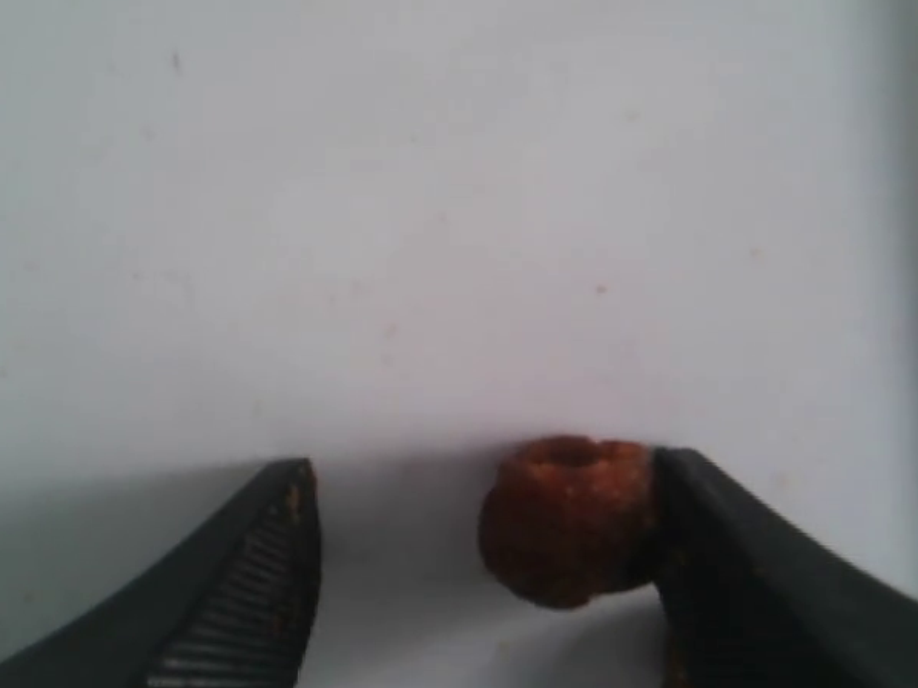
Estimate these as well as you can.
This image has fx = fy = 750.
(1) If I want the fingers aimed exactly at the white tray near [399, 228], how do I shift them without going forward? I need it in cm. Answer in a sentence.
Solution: Shift 1.2cm left and 4.4cm up.
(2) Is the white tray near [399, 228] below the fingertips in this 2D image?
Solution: No.
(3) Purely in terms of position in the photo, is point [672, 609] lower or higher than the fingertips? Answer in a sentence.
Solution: In the photo, point [672, 609] appears lower than the fingertips.
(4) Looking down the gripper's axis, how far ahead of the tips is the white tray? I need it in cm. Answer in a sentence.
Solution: I'd say 0.8cm.
